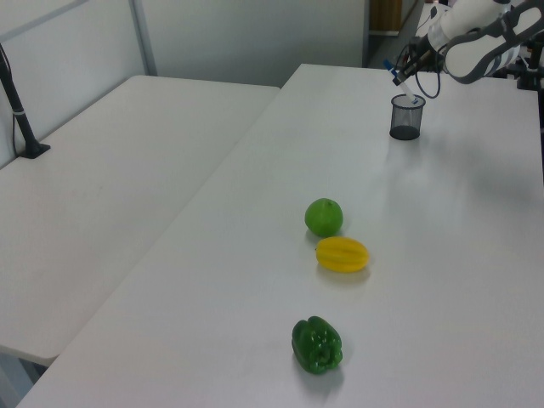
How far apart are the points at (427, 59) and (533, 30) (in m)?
0.310
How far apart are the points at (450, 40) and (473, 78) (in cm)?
14.5
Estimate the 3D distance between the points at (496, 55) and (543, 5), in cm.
12.0
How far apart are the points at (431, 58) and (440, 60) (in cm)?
2.6
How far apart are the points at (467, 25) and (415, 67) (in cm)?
18.4
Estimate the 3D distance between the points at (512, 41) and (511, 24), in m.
0.031
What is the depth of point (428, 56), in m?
1.237
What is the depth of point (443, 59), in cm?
123.9
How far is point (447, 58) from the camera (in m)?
1.088
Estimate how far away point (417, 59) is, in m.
1.263
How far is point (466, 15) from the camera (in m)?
1.106
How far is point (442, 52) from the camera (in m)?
1.202
